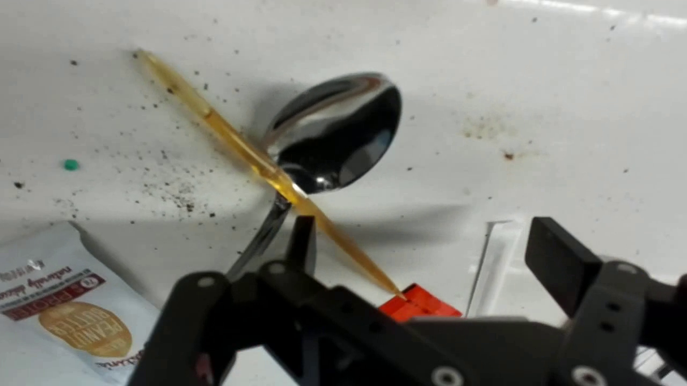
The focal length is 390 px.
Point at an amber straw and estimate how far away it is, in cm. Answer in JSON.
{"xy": [254, 156], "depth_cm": 15.3}
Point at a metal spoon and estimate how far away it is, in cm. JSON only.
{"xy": [330, 133], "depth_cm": 12.3}
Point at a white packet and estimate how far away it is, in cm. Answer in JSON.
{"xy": [67, 299], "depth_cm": 18.3}
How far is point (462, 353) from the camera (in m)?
0.09
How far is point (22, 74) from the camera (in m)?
0.13
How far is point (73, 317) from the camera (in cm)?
19.1
